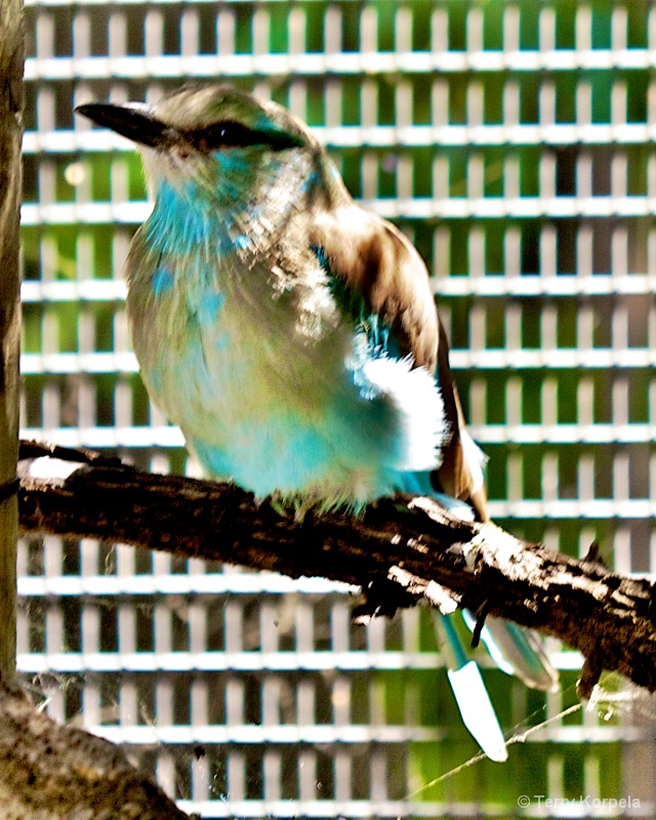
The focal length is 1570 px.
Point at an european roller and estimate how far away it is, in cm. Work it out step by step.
Pixel: (286, 315)
Opposite edges: (155, 106), (540, 684)
Apparent span = sqrt((540 - 155)^2 + (684 - 106)^2) = 694 px
Actual span ≈ 23.5 cm
Depth = focal length * actual span / apparent span = 1570 * 23.5 / 694 = 53.2 cm
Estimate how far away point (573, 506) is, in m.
0.694
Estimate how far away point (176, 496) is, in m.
0.530
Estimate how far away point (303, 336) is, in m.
0.513
